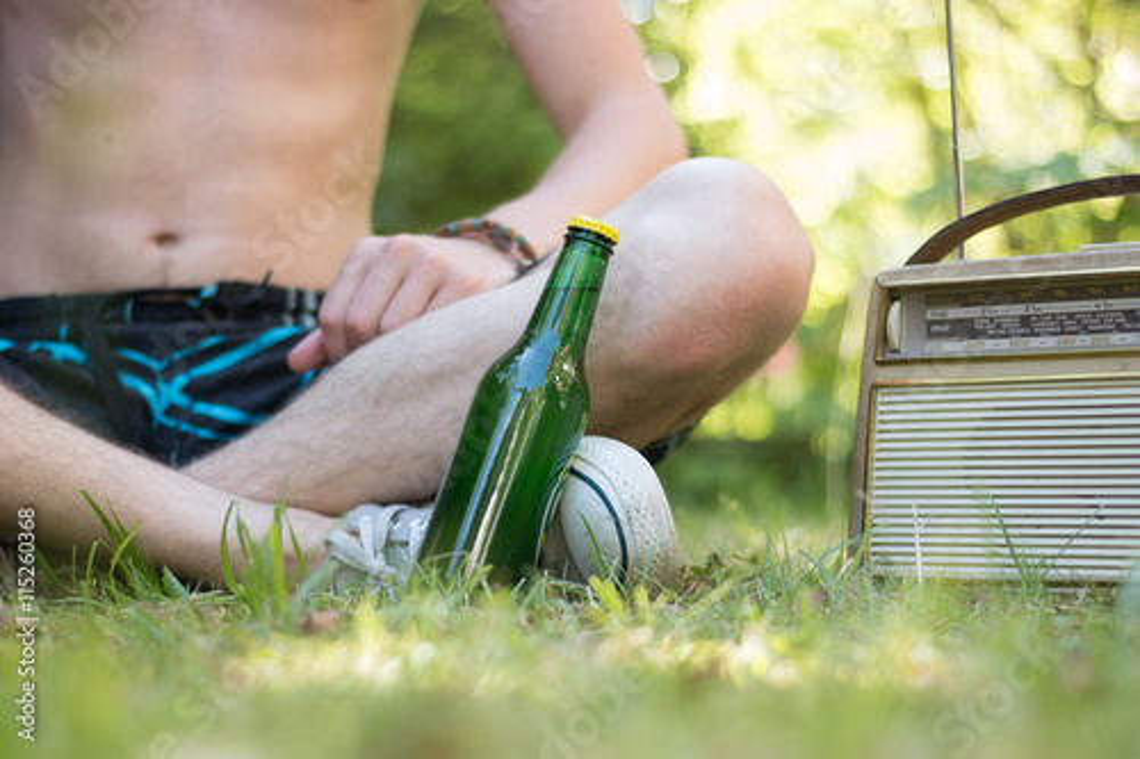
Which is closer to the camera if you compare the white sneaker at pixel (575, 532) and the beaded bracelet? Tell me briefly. the white sneaker
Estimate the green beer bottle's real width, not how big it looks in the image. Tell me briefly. Probably around 5.7 cm.
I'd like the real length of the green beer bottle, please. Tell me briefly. Around 19.6 cm long.
